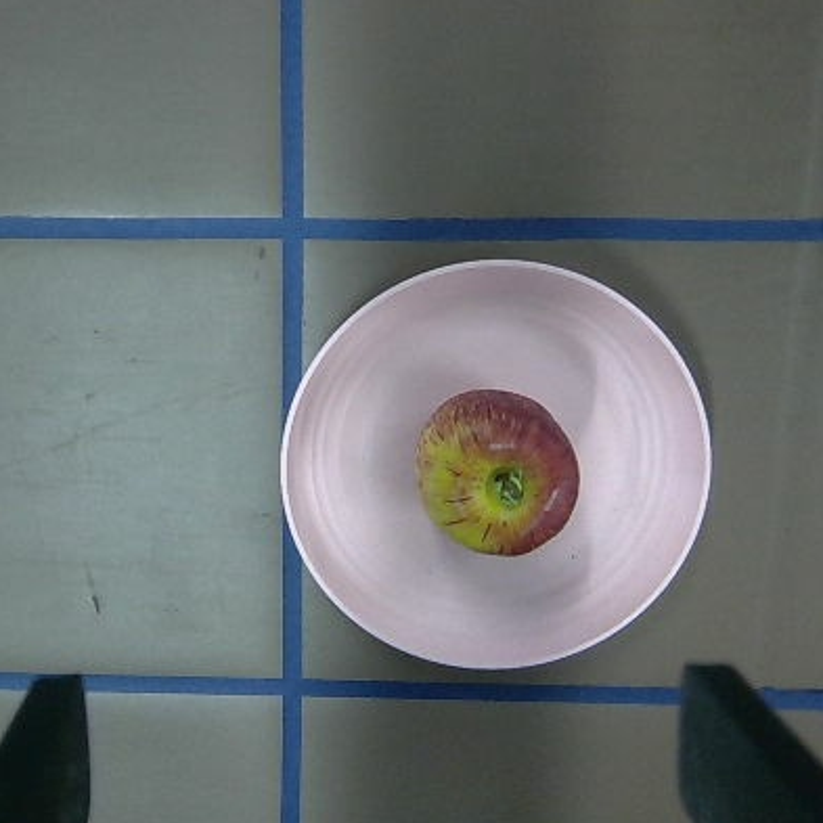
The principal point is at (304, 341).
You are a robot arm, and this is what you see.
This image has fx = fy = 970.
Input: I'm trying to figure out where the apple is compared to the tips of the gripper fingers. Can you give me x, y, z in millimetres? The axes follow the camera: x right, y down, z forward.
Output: (70, -2, 245)
